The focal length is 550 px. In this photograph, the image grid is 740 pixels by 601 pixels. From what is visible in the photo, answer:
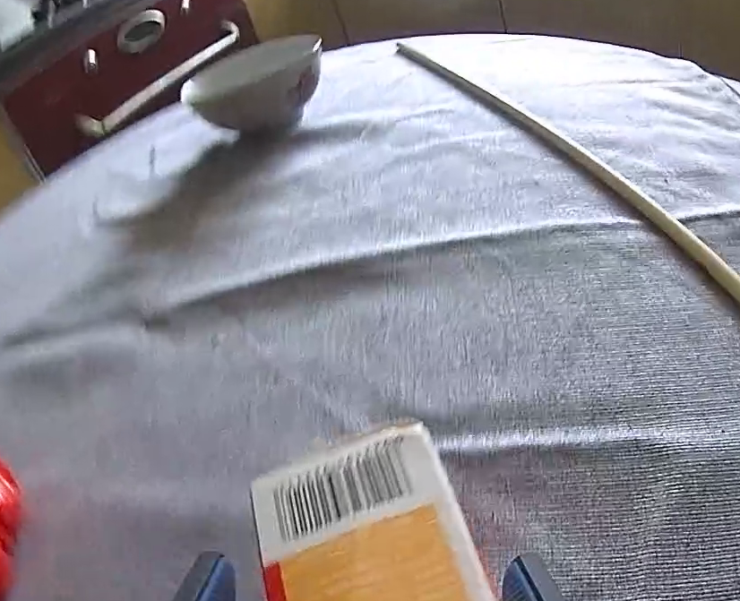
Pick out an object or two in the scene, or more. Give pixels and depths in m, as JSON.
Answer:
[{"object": "long thin pale stick", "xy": [721, 273], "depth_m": 0.197}]

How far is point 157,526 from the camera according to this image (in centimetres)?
17.9

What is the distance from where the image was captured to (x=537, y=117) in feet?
1.086

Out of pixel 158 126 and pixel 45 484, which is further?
pixel 158 126

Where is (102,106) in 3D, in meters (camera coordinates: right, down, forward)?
(-0.412, -0.327, 0.763)

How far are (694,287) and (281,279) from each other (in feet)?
0.616

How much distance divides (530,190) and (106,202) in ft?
1.132

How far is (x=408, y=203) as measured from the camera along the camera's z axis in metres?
0.289

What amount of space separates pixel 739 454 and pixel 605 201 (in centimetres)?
14.5

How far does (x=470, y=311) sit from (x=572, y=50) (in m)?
0.339

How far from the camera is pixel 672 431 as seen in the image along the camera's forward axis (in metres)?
0.156

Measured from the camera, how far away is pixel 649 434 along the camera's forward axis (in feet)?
0.517

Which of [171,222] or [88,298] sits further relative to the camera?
[171,222]

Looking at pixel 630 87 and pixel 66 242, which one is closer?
pixel 630 87

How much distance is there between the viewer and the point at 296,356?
8.84 inches

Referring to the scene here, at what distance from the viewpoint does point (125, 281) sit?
31.5 cm

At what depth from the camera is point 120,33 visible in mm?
770

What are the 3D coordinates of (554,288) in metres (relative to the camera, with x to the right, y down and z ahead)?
(0.074, -0.007, 0.216)
